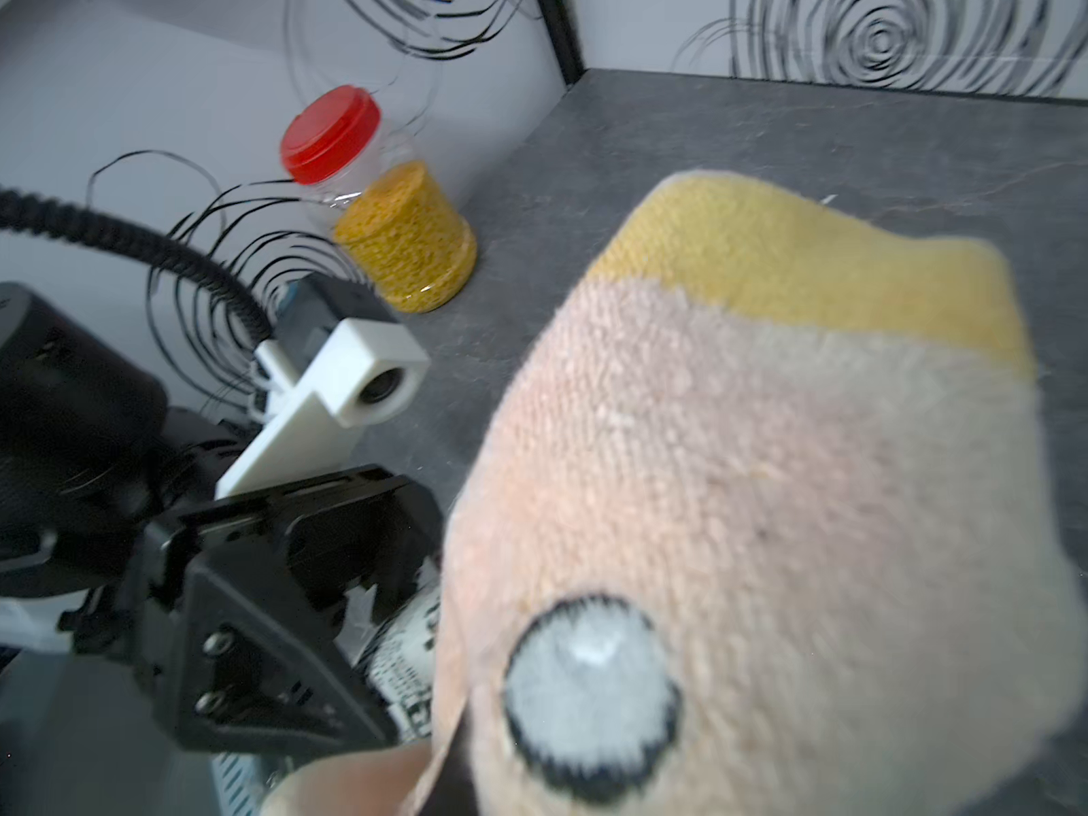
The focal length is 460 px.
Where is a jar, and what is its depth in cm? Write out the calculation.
Position in the image: (389, 216)
Opposite edges: (331, 234), (427, 169)
Span in pixels = √((427 - 331)² + (234 - 169)²) = 116 px
Real span ≈ 12.2 cm
Distance = focal length · real span / span in pixels = 460 · 12.2 / 116 = 48.4 cm
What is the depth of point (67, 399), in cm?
17.0
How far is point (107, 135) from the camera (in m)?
0.45
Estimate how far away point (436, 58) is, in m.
0.61
